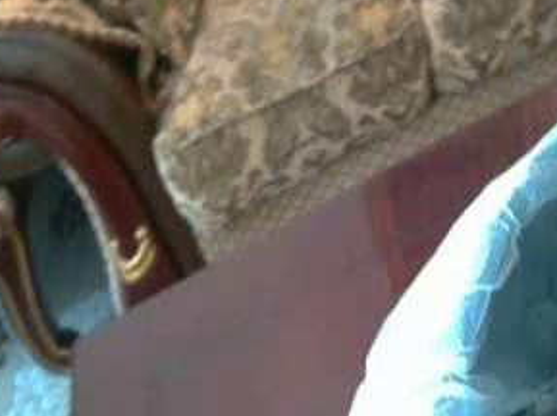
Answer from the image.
quick q: the spot at pixel <145, 185> under 29 in from the cam? (Y/N)
=> N
What distance is there between the spot at pixel <255, 162> and the spot at pixel <0, 176>?
=> 17.3 in
Calculate the distance from the spot at pixel <384, 49> to the spot at pixel <532, 27>.
=> 11.2 in
